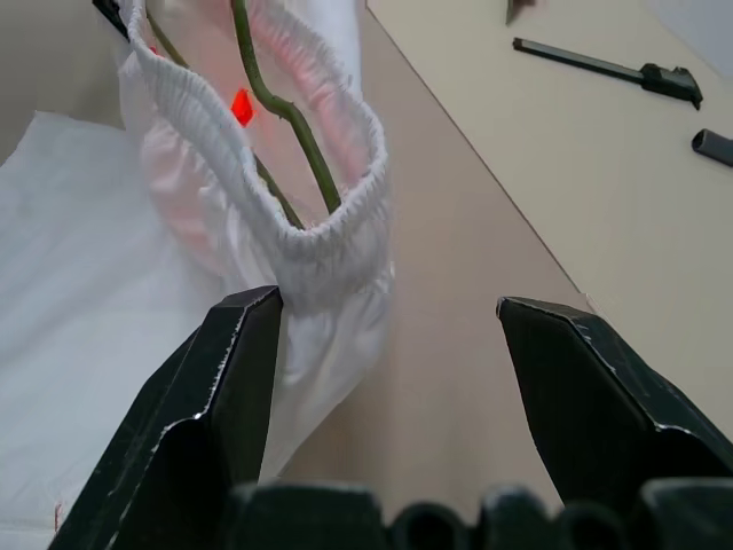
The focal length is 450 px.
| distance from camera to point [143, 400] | 0.062 m |
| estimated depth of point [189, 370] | 0.064 m |
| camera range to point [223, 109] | 0.098 m |
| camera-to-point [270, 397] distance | 0.083 m |
